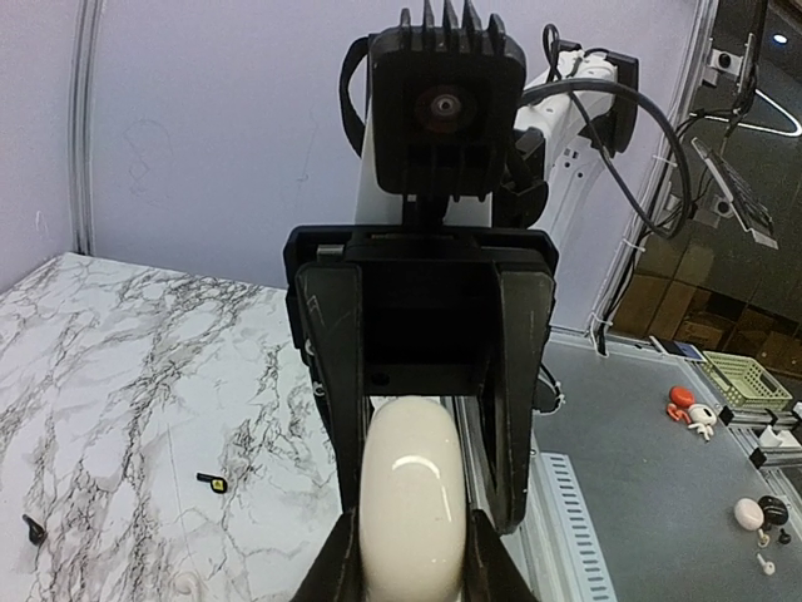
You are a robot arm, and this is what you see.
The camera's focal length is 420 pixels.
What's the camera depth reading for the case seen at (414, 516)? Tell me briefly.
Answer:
Somewhere near 76 millimetres.
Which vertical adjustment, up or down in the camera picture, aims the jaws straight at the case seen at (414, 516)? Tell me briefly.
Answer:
Up.
